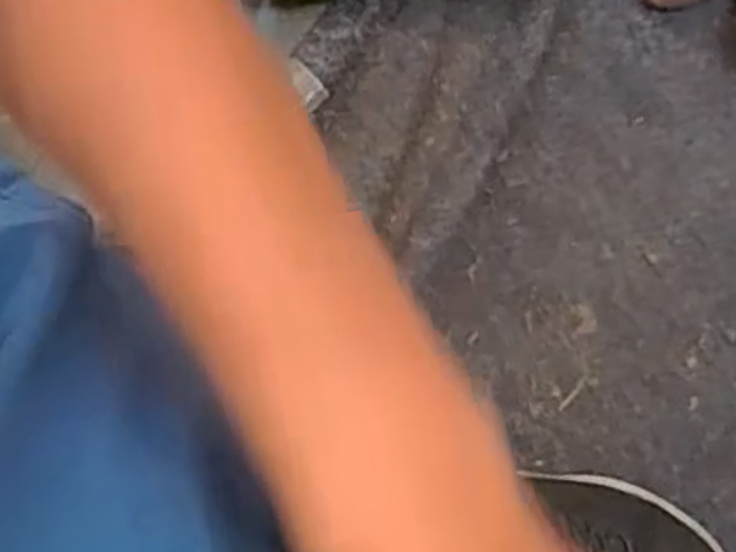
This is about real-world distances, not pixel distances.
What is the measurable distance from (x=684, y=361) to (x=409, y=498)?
52.0 cm

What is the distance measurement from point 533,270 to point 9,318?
0.436m

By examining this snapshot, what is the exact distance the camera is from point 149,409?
0.312m

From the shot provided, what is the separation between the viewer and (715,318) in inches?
26.67

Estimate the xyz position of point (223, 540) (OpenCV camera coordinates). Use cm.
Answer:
(-3.7, 6.9, 27.1)

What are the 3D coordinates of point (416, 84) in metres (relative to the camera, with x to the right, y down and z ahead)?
(0.034, -0.134, 0.705)

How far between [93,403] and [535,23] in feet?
1.595

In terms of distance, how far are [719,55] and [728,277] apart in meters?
0.162

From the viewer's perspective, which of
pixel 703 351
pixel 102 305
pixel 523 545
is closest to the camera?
pixel 523 545

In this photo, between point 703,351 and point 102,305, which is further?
point 703,351

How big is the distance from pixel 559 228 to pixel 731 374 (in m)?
0.152

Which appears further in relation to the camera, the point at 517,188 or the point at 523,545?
the point at 517,188

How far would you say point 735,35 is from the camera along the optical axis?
0.706 metres

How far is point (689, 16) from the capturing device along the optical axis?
0.711 meters

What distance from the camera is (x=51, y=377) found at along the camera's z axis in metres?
0.311

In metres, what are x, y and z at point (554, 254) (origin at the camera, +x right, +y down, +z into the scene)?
(0.129, -0.015, 0.692)

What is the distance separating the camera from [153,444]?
11.72 inches

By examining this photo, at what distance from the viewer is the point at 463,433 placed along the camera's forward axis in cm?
20.9

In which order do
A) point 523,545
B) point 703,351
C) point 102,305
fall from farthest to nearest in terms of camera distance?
point 703,351 > point 102,305 > point 523,545

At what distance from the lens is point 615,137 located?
702mm

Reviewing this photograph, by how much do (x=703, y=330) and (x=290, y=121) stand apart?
508 mm

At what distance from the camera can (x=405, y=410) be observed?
0.210 metres

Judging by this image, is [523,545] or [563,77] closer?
[523,545]
